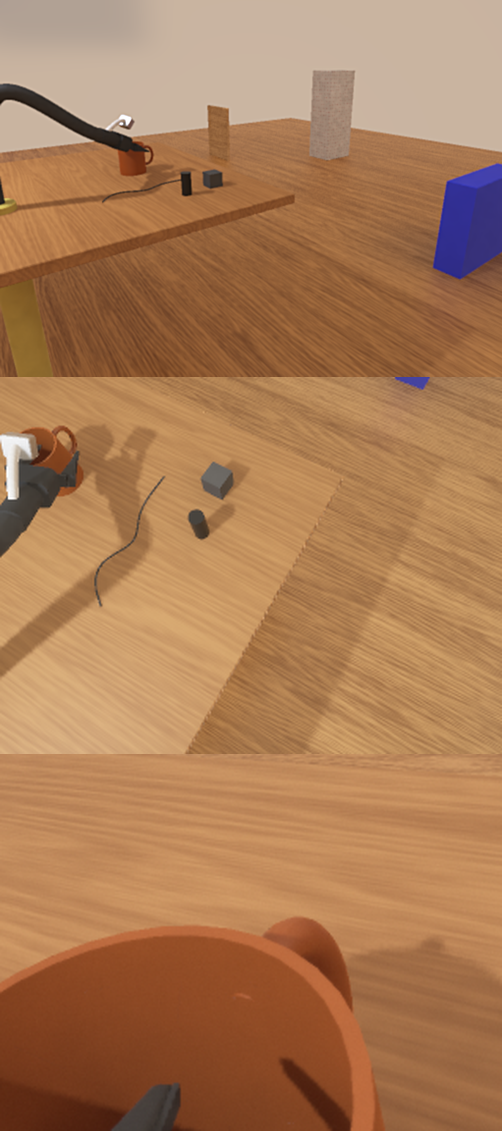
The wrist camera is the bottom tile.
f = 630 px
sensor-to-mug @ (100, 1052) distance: 15.0 centimeters
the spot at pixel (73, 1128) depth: 15.7 centimeters
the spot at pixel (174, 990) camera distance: 14.2 centimeters
